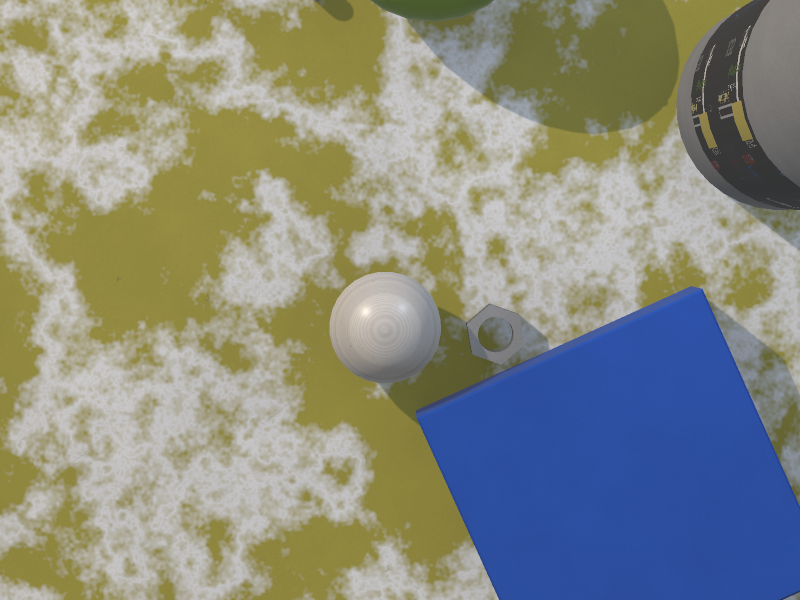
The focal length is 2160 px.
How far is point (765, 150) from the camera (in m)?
0.635
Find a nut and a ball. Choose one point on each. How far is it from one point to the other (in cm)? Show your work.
Nut: at (514, 340), depth ≈ 78.0 cm
Ball: at (385, 327), depth ≈ 75.0 cm
Offset across the image ≈ 4.7 cm
Depth offset = 78.0 - 75.0 = 3.0 cm
Distance = √(offset across the image² + depth offset²) = √(4.7² + 3.0²) = 5.6 cm
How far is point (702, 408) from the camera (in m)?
0.760
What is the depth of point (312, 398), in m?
0.791
